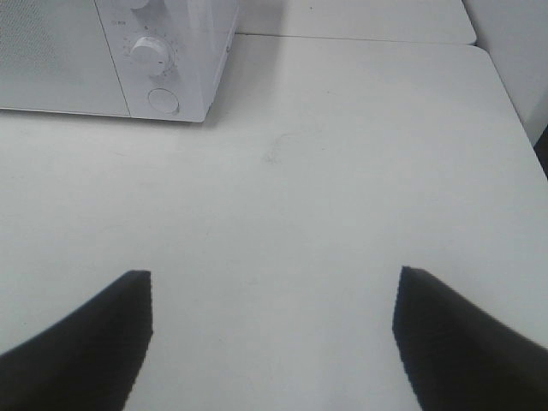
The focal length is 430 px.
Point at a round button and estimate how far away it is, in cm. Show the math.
Position in the image: (164, 102)
Endpoints: (149, 93), (178, 108)
Span in the image = √((178 − 149)² + (108 − 93)²) = 33 px
Physical span ≈ 3.7 cm
Depth = focal length × physical span ÷ span in the image = 430 × 3.7 ÷ 33 = 48.2 cm
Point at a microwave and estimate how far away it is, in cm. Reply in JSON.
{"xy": [138, 59], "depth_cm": 44.7}
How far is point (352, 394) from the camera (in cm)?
33.0
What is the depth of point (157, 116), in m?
0.524
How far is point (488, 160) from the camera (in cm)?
50.8
